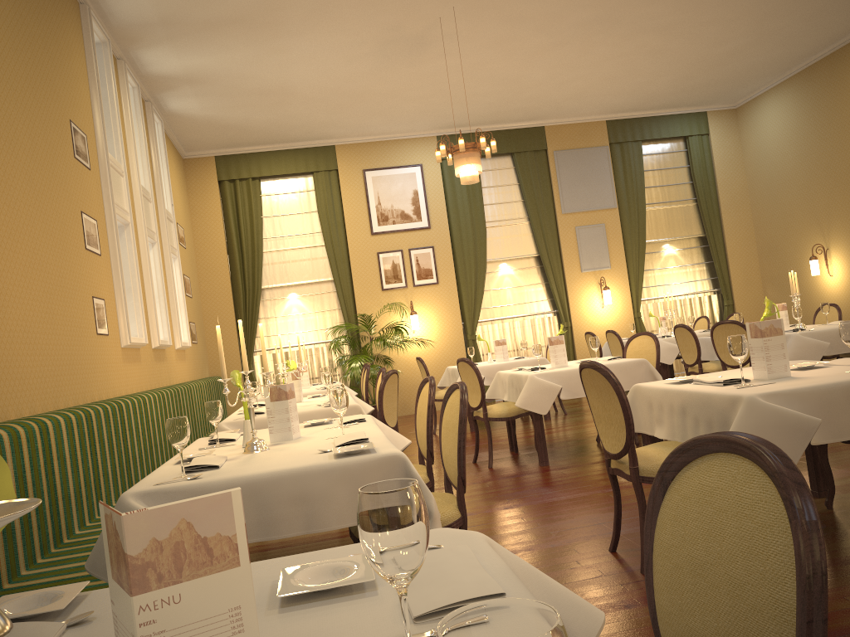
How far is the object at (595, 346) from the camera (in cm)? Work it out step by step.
Endpoints: (590, 332), (597, 357)
True span ≈ 22.6 cm
Span in pixels = √((597 - 590)² + (357 - 332)²) = 26 px
Focal length ≈ 740 px
Distance from the camera = focal length × true span / span in pixels = 740 × 22.6 / 26 = 643.2 cm
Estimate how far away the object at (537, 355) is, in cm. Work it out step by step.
Endpoints: (541, 344), (538, 370)
True span ≈ 22.2 cm
Span in pixels = √((541 - 538)² + (370 - 344)²) = 26 px
Distance from the camera = focal length × true span / span in pixels = 740 × 22.2 / 26 = 631.8 cm
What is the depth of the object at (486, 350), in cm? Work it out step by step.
Endpoints: (480, 334), (489, 362)
True span ≈ 36.7 cm
Span in pixels = √((489 - 480)² + (362 - 334)²) = 29 px
Distance from the camera = focal length × true span / span in pixels = 740 × 36.7 / 29 = 936.5 cm
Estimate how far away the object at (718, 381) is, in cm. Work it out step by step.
Endpoints: (693, 378), (749, 383)
True span ≈ 27.2 cm
Span in pixels = √((749 - 693)² + (383 - 378)²) = 56 px
Distance from the camera = focal length × true span / span in pixels = 740 × 27.2 / 56 = 359.4 cm
